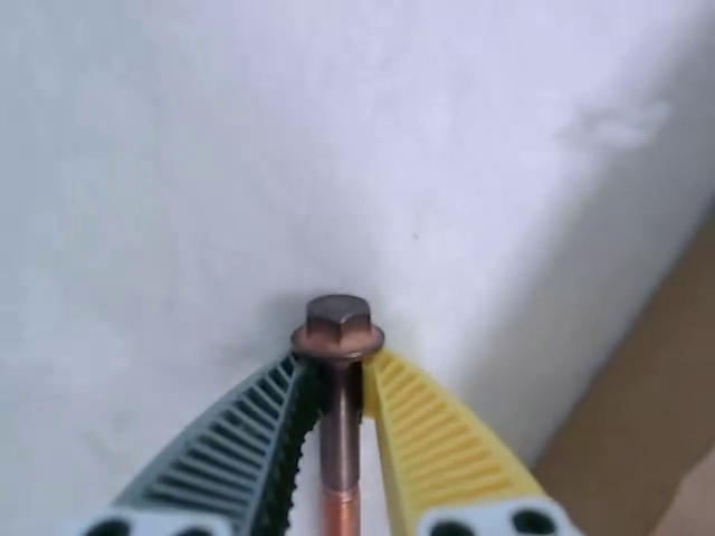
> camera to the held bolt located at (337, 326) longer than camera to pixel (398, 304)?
no
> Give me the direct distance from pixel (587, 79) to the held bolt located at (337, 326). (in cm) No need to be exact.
9 cm
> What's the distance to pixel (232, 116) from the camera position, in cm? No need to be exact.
13 cm
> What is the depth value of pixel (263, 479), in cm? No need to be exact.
9 cm
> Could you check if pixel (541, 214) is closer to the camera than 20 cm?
yes
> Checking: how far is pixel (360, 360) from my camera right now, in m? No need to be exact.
0.12 m
